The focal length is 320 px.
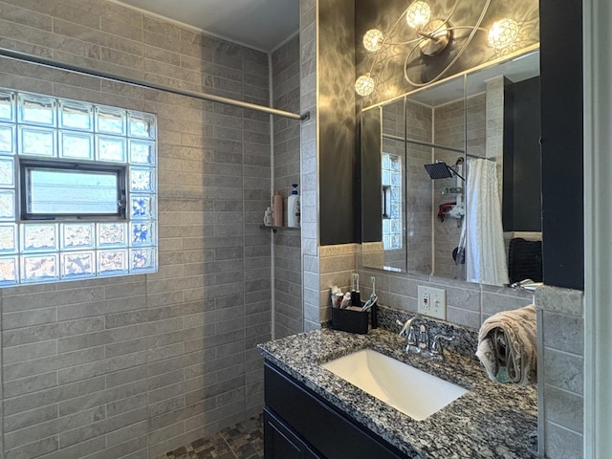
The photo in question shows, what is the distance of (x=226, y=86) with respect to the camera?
2.19m

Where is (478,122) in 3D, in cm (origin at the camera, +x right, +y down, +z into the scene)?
(66, -41, 121)

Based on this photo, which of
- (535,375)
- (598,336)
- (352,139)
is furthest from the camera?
(352,139)

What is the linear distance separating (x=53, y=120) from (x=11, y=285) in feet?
2.92

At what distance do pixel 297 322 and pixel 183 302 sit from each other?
0.77 metres

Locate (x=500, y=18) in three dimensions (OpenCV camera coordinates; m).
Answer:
(0.70, -0.76, 1.14)

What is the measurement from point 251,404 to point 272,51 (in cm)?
260

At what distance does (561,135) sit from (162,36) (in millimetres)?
2144

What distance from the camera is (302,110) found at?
1.65m

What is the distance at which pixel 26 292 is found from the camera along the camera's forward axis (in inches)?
63.6

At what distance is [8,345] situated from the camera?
62.2 inches

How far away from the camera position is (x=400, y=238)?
4.91ft

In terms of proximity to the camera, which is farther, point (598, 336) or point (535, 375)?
point (535, 375)

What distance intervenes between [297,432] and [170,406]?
1236 millimetres

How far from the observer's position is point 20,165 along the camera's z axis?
1631 mm

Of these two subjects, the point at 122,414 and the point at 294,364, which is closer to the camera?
the point at 294,364

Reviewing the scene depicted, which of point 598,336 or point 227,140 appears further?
point 227,140

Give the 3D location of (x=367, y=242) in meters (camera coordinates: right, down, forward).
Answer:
(0.32, 0.07, 1.65)

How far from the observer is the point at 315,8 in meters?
1.55

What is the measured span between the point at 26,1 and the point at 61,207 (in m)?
1.03

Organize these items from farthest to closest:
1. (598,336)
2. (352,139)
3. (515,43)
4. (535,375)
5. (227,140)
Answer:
1. (227,140)
2. (352,139)
3. (515,43)
4. (535,375)
5. (598,336)

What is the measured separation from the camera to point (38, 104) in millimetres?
1681

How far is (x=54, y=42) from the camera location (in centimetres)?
166
